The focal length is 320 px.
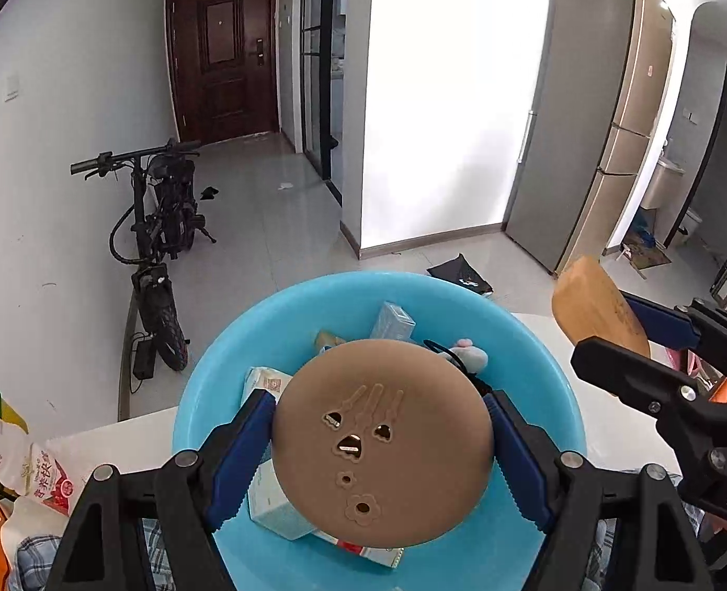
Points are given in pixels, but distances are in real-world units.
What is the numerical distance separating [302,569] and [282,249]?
1.700m

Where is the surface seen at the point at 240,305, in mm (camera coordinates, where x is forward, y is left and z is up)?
(1448, 584, -45)

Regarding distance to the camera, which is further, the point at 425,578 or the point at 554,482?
the point at 425,578

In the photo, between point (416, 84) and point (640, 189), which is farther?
point (640, 189)

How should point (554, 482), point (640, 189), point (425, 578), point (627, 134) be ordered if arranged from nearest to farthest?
1. point (554, 482)
2. point (425, 578)
3. point (627, 134)
4. point (640, 189)

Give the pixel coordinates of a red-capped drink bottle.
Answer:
(19, 471)

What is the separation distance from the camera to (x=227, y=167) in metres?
2.690

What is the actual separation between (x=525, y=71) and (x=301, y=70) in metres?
1.960

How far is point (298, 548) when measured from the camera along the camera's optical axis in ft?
0.652

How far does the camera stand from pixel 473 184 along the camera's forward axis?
5.341ft

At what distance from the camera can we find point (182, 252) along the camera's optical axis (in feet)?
5.738

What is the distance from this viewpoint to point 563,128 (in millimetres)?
1215

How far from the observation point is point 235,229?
1.914 metres

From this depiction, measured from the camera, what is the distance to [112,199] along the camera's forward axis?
125.3cm

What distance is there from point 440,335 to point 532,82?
1680 millimetres

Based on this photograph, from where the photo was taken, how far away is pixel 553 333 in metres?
0.413

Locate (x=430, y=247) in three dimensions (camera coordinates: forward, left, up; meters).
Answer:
(1.784, -0.376, 0.276)

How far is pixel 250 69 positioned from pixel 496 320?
3847 millimetres

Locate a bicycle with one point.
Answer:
(156, 246)

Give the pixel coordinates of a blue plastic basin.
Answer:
[547,372]

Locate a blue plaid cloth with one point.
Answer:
(33, 566)
